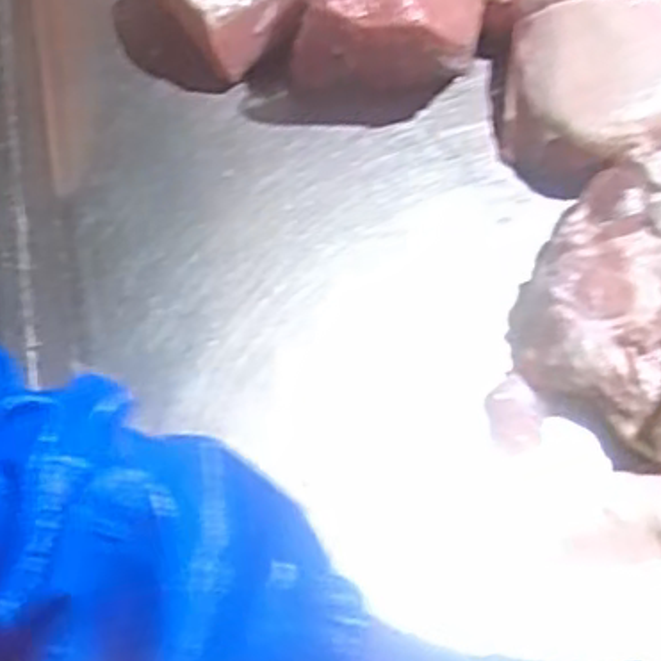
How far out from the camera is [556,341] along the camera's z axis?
0.610m

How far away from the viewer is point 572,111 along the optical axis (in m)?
0.677

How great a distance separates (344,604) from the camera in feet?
1.050

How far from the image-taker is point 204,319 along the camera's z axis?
64.0cm

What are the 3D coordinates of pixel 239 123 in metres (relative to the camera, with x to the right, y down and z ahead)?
(-0.064, -0.145, 0.716)

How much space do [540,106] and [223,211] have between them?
0.222m

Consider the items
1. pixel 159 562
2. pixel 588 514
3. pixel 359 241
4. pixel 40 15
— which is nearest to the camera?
pixel 159 562

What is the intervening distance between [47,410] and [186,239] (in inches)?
13.98

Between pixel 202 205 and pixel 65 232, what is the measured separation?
0.091 meters

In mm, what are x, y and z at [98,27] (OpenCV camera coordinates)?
(-188, -246, 822)

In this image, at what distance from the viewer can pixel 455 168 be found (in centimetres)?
70.9

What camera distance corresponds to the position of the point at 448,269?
2.183 feet

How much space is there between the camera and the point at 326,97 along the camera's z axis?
73.7cm

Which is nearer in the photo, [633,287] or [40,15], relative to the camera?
[633,287]

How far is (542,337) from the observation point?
2.032 feet

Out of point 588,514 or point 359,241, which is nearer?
point 588,514

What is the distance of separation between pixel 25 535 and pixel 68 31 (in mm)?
608

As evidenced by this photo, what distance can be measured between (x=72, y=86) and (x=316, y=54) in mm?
193

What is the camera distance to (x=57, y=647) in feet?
1.035

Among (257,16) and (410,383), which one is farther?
(257,16)

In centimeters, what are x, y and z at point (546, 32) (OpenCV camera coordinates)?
(14.6, -20.3, 70.5)

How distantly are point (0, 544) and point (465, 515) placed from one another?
0.313m

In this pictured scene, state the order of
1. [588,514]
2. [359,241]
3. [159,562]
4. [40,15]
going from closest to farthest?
[159,562] < [588,514] < [359,241] < [40,15]
